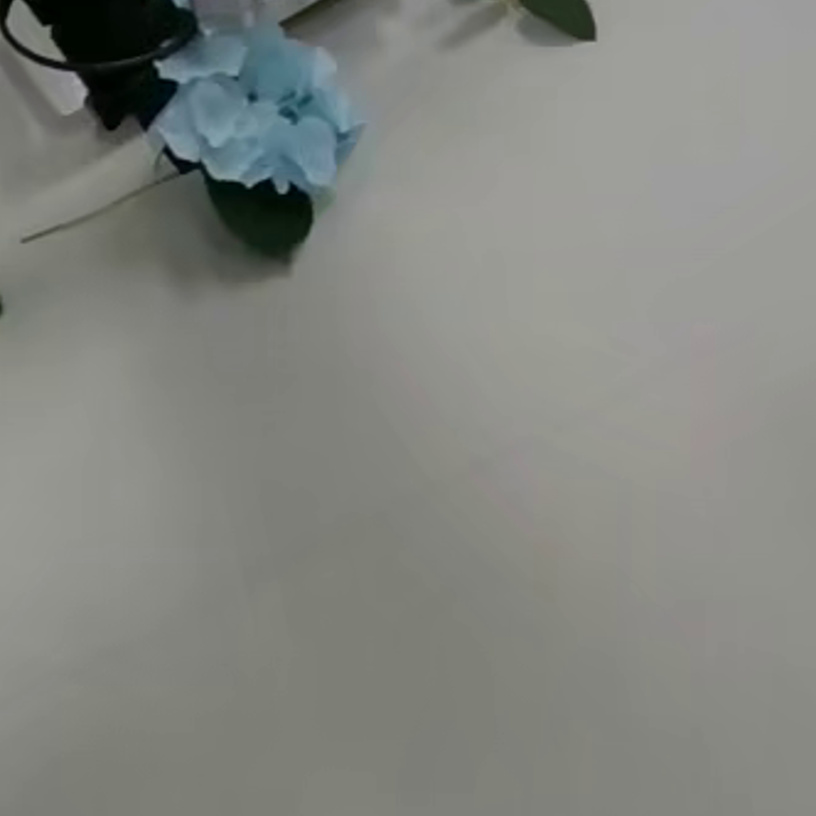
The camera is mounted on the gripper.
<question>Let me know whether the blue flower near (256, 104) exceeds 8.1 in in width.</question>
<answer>No</answer>
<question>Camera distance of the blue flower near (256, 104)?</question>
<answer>~65.5 cm</answer>
